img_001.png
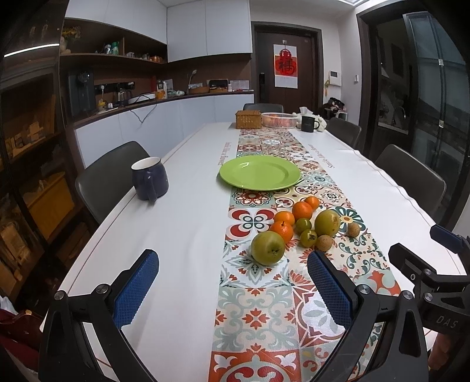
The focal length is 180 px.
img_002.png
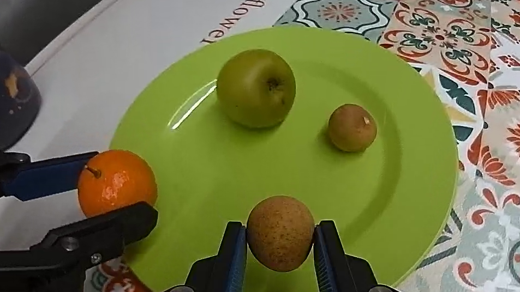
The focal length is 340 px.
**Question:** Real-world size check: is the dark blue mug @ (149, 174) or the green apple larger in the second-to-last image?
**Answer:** dark blue mug

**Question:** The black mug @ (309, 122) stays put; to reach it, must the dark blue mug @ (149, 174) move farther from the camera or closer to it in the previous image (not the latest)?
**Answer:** farther

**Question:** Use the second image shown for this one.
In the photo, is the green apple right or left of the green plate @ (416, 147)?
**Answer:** left

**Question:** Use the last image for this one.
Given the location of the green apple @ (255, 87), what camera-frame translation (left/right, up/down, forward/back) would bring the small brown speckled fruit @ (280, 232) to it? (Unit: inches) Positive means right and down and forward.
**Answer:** [-0.6, -2.4, +3.4]

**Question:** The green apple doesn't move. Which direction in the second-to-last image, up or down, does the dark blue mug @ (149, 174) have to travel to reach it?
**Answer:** down

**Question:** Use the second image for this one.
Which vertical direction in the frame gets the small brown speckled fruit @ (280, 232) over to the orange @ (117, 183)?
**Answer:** up

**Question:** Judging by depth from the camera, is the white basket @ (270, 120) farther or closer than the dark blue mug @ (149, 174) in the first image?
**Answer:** farther

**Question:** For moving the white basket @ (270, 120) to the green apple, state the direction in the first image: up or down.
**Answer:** down

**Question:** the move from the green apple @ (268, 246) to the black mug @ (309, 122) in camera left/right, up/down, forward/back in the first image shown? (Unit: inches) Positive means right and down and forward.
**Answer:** [+16.3, -20.8, +28.5]

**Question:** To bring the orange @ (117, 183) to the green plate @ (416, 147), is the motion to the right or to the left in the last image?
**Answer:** right

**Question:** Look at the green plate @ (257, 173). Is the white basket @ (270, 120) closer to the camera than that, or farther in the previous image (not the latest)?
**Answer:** farther

